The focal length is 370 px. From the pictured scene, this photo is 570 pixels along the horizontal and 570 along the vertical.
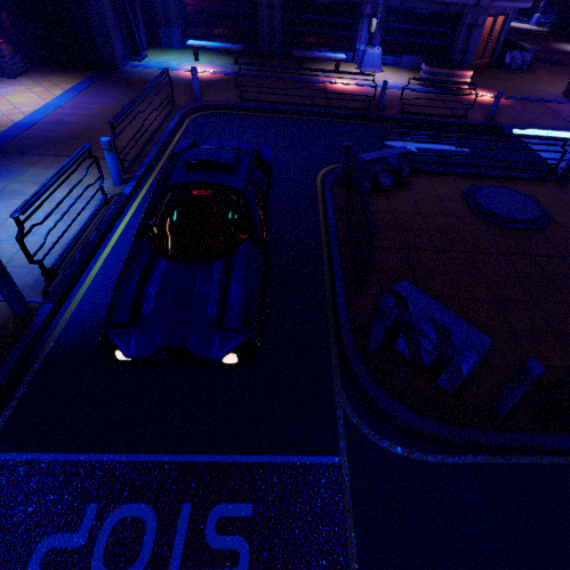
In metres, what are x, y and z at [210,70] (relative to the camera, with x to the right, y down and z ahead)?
(-3.17, -9.36, 15.99)

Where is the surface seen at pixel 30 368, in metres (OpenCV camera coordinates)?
(-3.53, 1.16, 5.37)

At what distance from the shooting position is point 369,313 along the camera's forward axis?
6071 mm

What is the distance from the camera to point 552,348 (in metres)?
5.65

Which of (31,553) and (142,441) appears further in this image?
(142,441)

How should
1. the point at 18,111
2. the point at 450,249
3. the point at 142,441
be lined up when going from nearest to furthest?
the point at 142,441, the point at 450,249, the point at 18,111

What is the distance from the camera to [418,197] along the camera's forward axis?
901cm

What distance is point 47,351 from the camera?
558cm

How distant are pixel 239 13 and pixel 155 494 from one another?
2102 cm

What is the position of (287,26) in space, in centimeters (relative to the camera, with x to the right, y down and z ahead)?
(17, -1306, 1826)

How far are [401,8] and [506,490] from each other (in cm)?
2115

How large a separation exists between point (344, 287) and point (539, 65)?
25.7 metres

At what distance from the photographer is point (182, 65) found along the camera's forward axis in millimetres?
16496

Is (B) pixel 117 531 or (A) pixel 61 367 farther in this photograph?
(A) pixel 61 367

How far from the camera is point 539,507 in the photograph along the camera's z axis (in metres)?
4.18

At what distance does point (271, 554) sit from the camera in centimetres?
385

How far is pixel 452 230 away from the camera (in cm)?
800

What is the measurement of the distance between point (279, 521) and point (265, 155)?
20.9 ft

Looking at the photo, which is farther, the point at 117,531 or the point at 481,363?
the point at 481,363

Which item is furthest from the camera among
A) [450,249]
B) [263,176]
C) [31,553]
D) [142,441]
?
[450,249]

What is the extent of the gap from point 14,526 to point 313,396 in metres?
3.51

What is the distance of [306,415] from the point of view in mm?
4957

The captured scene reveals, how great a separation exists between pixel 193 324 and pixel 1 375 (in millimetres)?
2638
